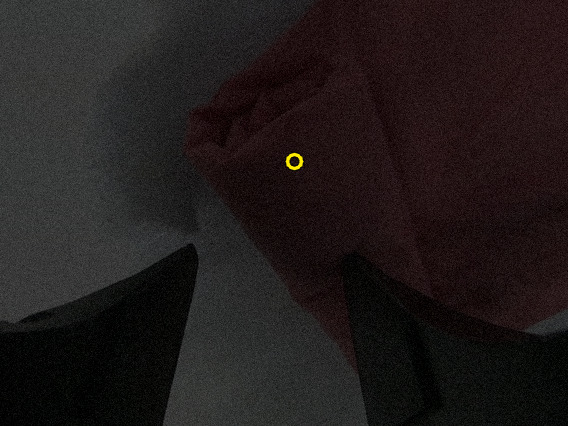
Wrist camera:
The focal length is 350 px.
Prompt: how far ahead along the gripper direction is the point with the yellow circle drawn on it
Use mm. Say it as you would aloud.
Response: Eleven millimetres.

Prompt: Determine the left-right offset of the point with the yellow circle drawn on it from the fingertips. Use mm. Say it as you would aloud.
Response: Right by ten millimetres.

